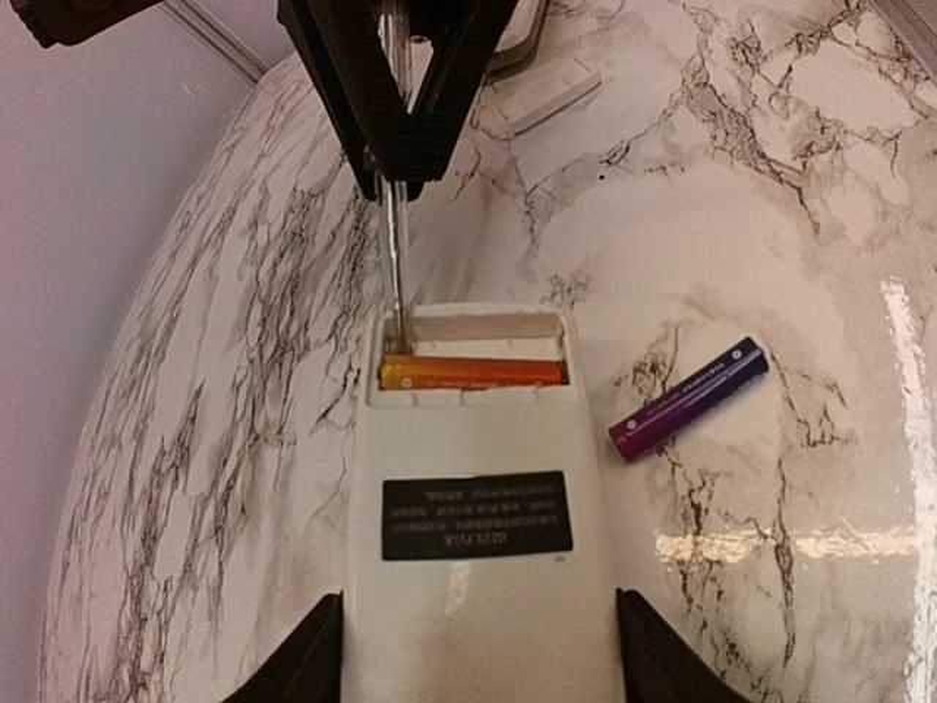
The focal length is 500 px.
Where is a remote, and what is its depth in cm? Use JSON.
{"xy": [476, 440], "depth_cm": 10.3}
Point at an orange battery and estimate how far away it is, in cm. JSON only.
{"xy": [472, 372], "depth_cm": 11.5}
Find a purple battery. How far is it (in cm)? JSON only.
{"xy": [688, 397], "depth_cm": 11.1}
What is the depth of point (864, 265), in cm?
10.3
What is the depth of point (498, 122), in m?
0.219
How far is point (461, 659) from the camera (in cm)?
7.8
